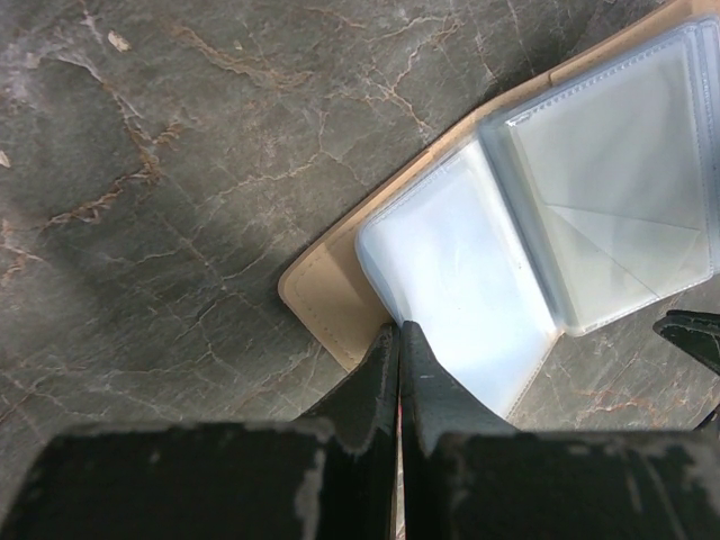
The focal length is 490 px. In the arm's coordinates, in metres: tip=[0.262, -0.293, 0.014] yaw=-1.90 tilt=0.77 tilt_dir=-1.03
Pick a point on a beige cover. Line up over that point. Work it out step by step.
Beige cover: at (326, 293)
Where the gripper would land: (390, 325)
Error right in the picture ≈ -0.021 m
Error up in the picture ≈ 0.016 m
Picture right, in the arm's axes = (cos(yaw), sin(yaw)) = (cos(-1.90), sin(-1.90)) = (-0.323, -0.946)
Picture up, in the arm's axes = (-sin(yaw), cos(yaw)) = (0.946, -0.323)
Move = error right · picture right + error up · picture up = -0.021 · (-0.323, -0.946) + 0.016 · (0.946, -0.323) = (0.022, 0.015) m
New position = tip + move = (0.262, -0.293) + (0.022, 0.015) = (0.284, -0.278) m
Length of the move = √(0.022² + 0.015²) = 0.027 m
Lined up before moving (within 0.02 m)? 0.027 ≥ 0.02, so no
